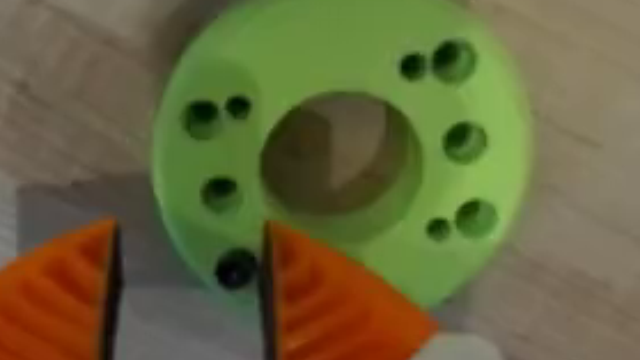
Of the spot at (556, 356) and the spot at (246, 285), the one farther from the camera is the spot at (556, 356).
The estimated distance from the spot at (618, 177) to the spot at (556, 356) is 5.4 centimetres.
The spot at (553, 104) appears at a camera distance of 22.3 centimetres.
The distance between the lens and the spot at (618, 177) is 23.2 centimetres.
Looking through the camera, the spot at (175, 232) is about 20.3 centimetres away.
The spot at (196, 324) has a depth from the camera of 23.3 centimetres.
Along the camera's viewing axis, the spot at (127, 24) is 20.3 centimetres out.
